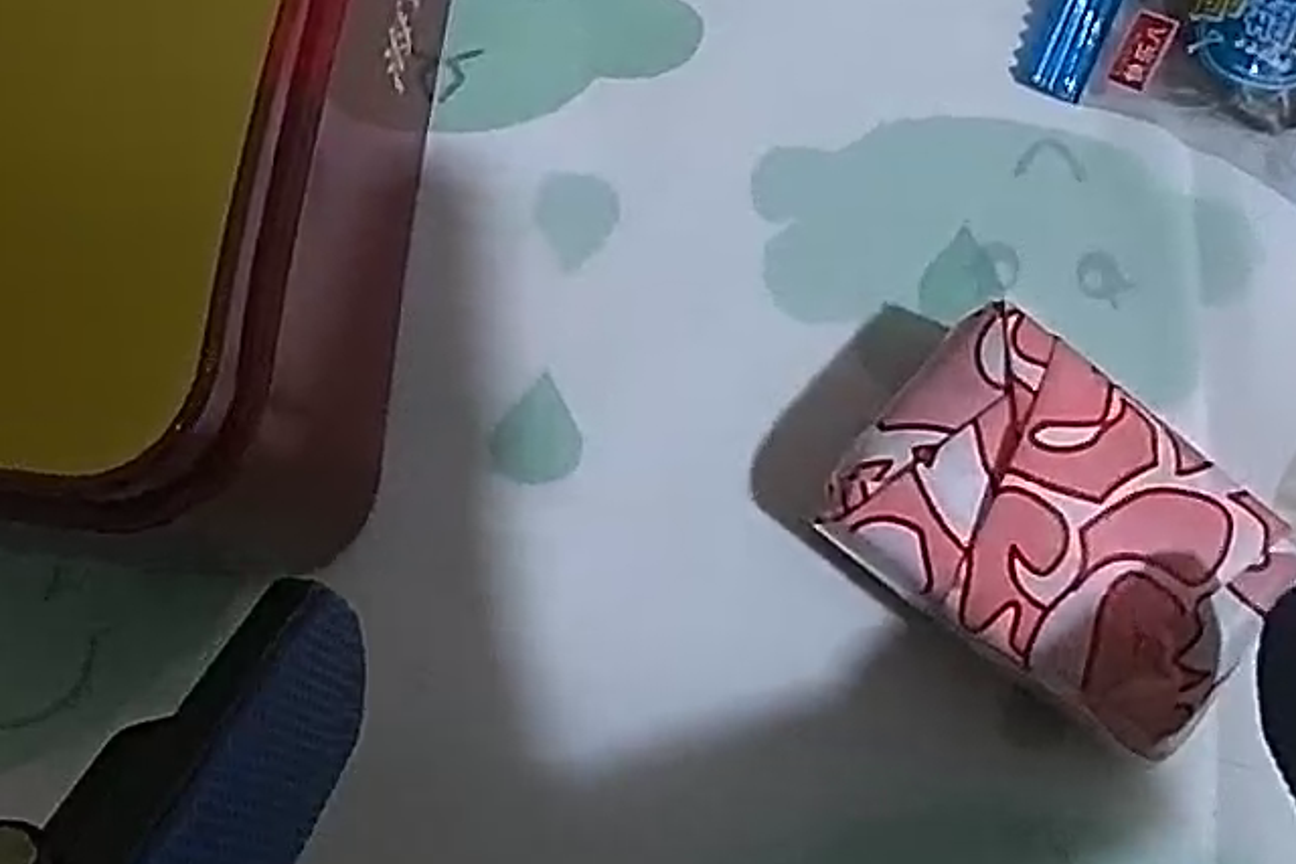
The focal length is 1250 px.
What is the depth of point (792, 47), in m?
0.175
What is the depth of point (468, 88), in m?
0.169
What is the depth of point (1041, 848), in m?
0.138
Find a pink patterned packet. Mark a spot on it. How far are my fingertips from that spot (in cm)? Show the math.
Where the fingertips would meet: at (815, 579), depth ≈ 13.1 cm
Pink patterned packet: at (1019, 490), depth ≈ 12.9 cm
Ahead = object depth - fingertip depth = 12.9 - 13.1 = -0.2 cm
Right of the fingertips ≈ 2.2 cm
Down from the fingertips ≈ -1.0 cm
Straight-line distance = √(ahead² + right² + down²) = √((-0.2)² + 2.2² + (-1.0)²) = 2.4 cm
